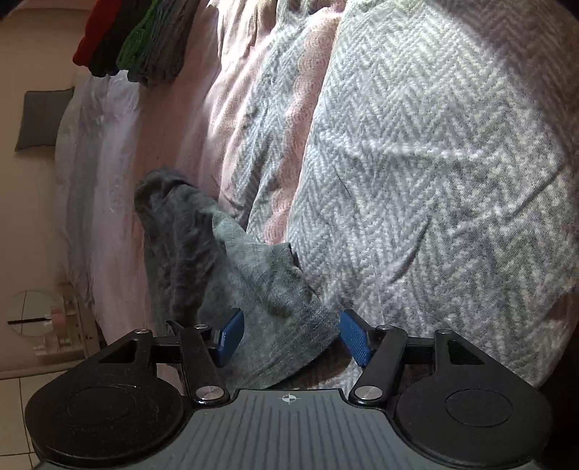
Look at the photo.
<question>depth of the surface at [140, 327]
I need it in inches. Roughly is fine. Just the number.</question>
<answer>21</answer>
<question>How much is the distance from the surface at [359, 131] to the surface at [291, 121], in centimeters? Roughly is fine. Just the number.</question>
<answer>9</answer>
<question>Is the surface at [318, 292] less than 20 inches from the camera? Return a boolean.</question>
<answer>True</answer>
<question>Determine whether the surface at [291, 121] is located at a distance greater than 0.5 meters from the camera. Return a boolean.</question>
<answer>False</answer>
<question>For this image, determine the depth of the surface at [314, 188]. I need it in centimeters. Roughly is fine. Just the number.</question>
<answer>18</answer>
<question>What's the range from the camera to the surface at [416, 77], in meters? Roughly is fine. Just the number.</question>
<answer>0.11</answer>
